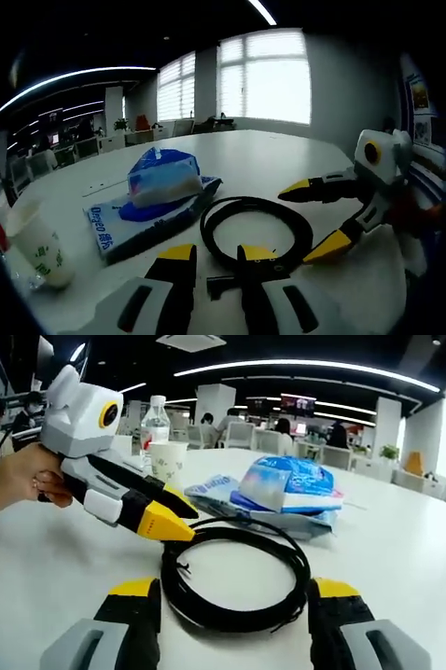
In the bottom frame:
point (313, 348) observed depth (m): 2.67
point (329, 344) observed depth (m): 2.35
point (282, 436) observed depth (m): 2.66
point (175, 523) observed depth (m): 0.16
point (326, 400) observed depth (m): 4.46
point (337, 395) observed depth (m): 4.30
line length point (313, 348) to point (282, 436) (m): 2.20
